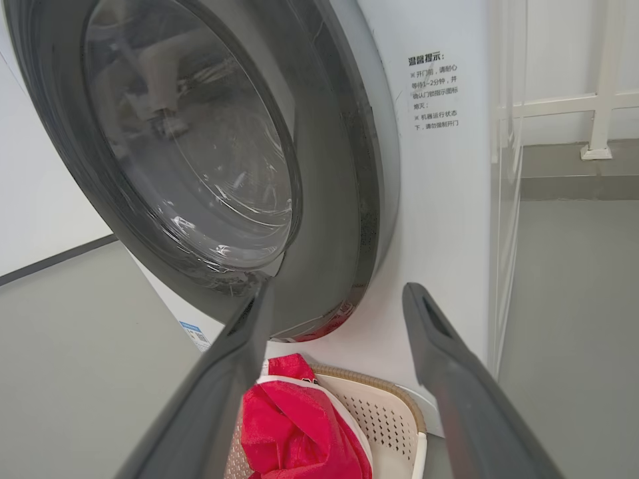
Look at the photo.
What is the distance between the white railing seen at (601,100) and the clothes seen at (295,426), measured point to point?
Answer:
1.093 meters
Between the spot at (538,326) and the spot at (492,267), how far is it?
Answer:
0.423 meters
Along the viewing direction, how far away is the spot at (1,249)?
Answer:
1.422 meters
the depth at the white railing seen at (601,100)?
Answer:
0.855 meters
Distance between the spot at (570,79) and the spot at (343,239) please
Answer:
1.026 meters
